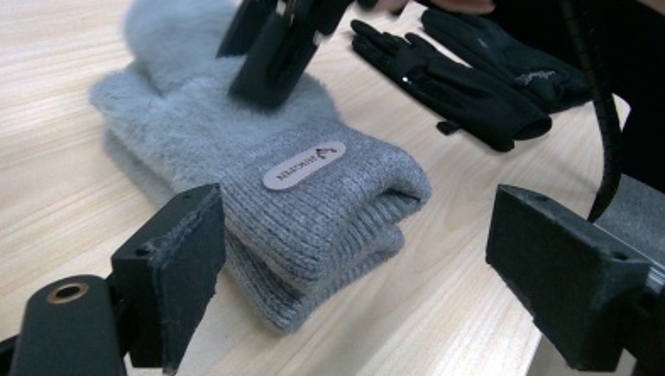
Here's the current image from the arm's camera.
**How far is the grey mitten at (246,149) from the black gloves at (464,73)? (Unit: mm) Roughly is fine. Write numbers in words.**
Two hundred eighty millimetres.

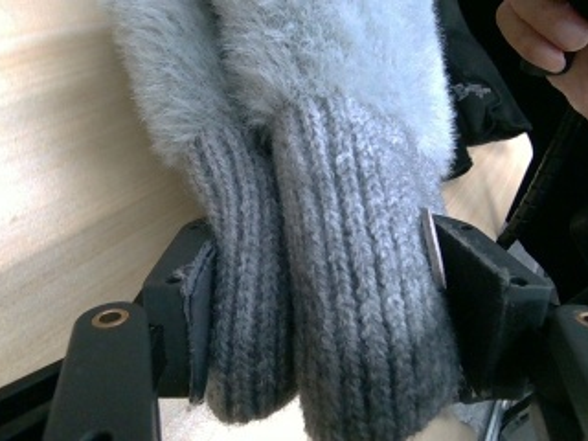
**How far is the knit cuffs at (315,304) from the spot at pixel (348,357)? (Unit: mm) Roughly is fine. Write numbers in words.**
Eleven millimetres.

